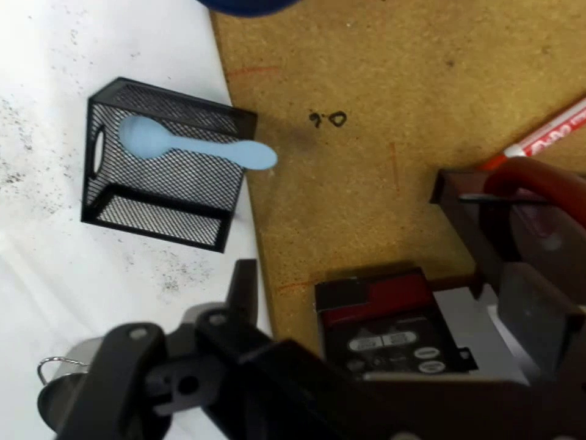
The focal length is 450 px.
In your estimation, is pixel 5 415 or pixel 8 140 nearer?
pixel 8 140

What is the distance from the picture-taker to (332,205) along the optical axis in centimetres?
40.4

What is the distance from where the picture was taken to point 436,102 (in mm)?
359

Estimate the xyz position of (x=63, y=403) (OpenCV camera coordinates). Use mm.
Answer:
(-233, 187, 457)

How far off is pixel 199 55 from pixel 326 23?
9.7 cm

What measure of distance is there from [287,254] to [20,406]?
0.38 meters

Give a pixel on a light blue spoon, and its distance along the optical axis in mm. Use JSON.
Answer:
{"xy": [199, 145], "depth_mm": 326}

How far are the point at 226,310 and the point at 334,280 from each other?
33.5 cm

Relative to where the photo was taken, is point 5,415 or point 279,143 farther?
point 5,415

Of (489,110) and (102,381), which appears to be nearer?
(102,381)

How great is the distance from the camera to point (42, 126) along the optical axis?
0.36m

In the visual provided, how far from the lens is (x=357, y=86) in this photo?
1.155ft

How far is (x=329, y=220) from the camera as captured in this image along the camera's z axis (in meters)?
0.41

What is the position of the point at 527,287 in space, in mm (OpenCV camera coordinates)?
(74, 21, 141)

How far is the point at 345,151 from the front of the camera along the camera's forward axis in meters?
0.38

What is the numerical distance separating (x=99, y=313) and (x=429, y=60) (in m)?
0.39

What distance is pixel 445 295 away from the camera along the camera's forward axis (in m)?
0.40

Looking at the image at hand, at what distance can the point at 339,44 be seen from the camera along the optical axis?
0.34m
